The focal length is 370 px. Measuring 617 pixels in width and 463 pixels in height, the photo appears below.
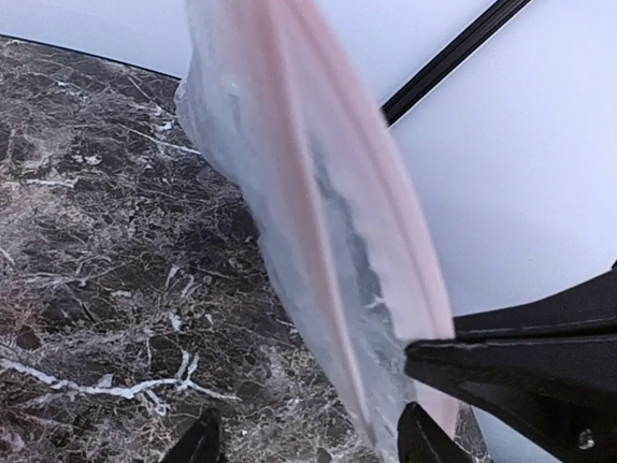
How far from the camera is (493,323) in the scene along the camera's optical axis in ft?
0.28

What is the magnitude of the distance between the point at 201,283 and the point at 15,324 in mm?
157

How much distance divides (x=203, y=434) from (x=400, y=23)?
0.60m

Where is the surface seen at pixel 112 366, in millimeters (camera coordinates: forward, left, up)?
(214, 132, -92)

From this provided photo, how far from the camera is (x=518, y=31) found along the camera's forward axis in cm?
51.0

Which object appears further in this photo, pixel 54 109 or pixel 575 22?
pixel 575 22

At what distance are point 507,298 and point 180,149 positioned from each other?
0.51 meters

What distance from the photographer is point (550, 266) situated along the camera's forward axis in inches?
18.43

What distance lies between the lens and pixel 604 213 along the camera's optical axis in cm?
41.2

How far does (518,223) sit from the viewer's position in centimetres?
51.2

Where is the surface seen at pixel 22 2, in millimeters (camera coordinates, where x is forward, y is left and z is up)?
(274, 327, 261)

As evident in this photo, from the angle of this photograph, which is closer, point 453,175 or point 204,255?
point 204,255

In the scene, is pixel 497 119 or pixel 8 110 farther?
pixel 497 119

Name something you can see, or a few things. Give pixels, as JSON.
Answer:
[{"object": "zipper", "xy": [292, 131]}]

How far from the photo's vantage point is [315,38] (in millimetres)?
71

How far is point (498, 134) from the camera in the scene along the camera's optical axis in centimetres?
54.2

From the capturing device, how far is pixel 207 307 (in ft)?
0.96

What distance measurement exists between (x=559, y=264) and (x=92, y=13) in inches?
28.00
